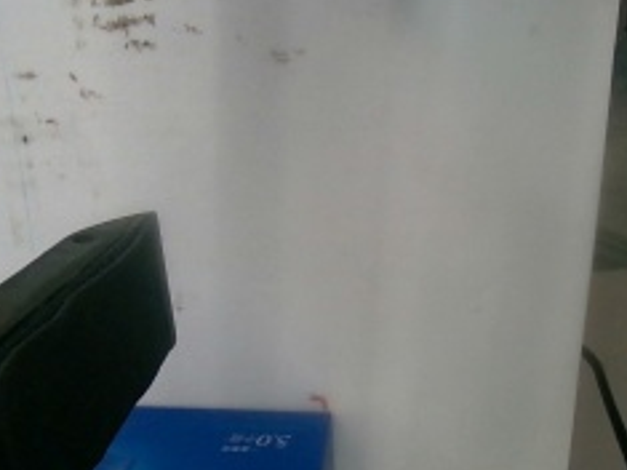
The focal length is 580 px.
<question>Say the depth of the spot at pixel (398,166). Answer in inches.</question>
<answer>Looks like 11.4 in.</answer>
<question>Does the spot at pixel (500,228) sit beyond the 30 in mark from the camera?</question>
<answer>no</answer>
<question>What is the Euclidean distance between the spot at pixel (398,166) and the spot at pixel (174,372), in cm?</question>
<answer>Roughly 16.9 cm in a straight line.</answer>
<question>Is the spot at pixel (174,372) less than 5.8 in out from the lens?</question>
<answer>no</answer>
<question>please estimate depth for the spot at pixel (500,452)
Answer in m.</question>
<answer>Roughly 0.327 m.</answer>
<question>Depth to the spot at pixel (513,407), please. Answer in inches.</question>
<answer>Approximately 12.5 in.</answer>
